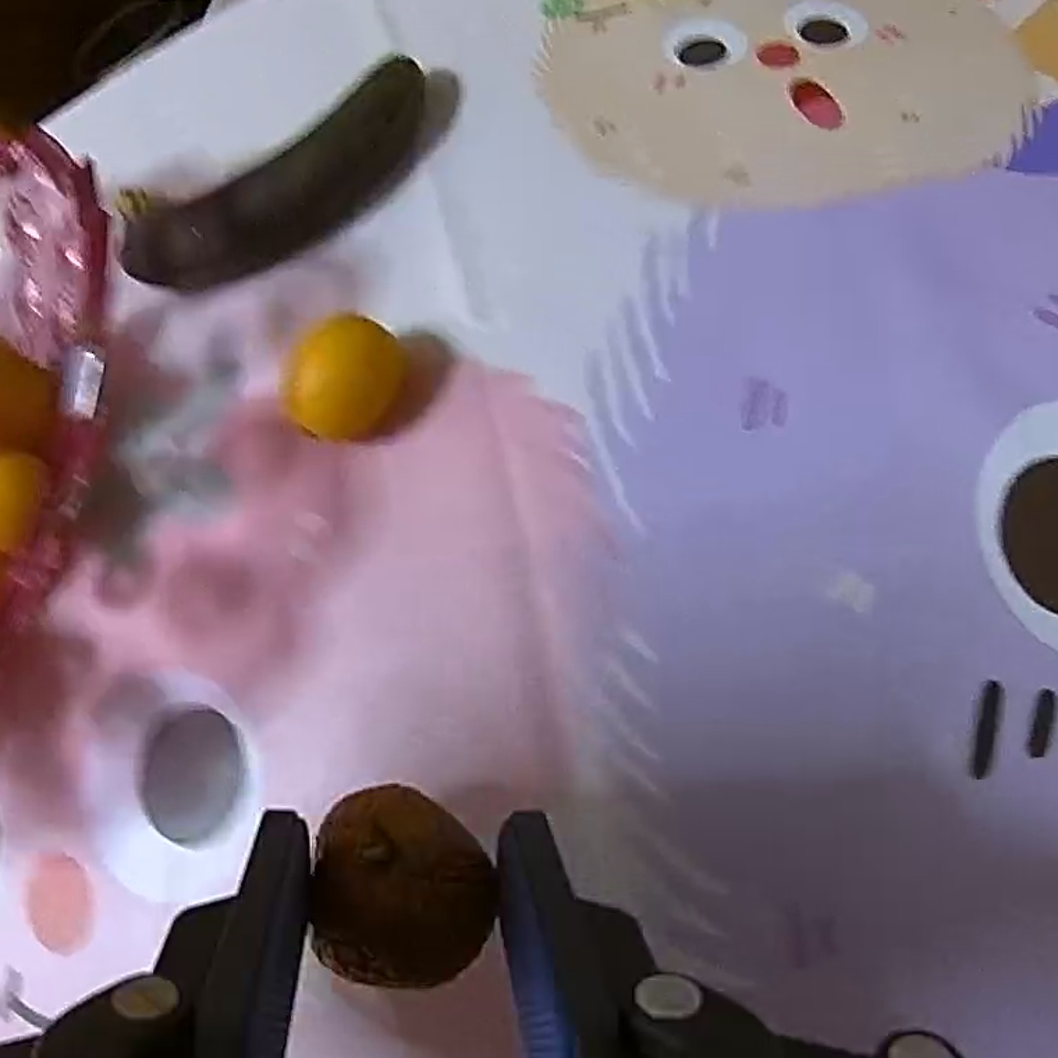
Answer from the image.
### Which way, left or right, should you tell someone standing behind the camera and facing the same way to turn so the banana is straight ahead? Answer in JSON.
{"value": "left"}

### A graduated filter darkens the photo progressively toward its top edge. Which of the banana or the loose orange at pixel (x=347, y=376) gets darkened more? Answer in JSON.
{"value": "the banana"}

